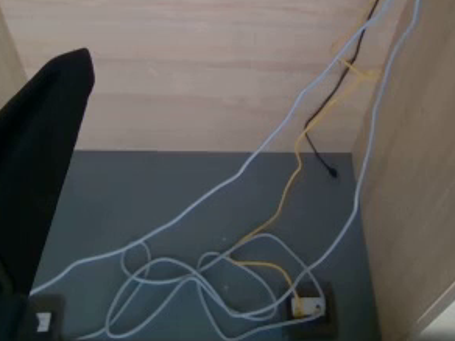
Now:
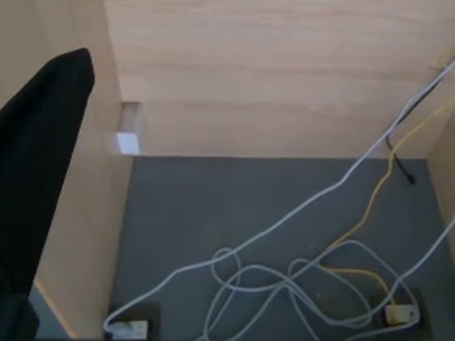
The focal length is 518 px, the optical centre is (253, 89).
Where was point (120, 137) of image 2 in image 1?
hidden
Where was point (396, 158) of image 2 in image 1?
[314, 151]
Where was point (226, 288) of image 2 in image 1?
[133, 281]
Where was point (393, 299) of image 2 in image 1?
[296, 291]
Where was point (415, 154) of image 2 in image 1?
[337, 148]
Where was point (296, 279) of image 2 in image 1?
[204, 272]
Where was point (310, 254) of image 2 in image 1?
[222, 247]
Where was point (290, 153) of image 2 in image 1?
[211, 147]
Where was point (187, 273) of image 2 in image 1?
[95, 265]
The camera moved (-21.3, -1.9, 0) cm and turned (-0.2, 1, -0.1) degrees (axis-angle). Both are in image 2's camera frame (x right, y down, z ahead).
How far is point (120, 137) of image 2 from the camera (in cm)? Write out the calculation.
In image 1: hidden, so can't triangulate
Depth ≈ 105.2 cm
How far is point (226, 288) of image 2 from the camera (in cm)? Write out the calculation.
In image 1: (133, 281)
Lens distortion: small
With the camera's turn undone = (133, 281) rotated by (0.2, -1, 0.1) degrees = (123, 280)
Parallax in x = 123 − 226 = -103 px
Pixels from centre = 123 − 253 = -130 px
Depth = (focal length × move right − pixels from centre × move ahead) / parallax = (518 × (-21.3) − (-130) × 0) / (-103) = (-11033.4 − 0) / (-103) = -11033.4 / (-103) = 107.1 cm
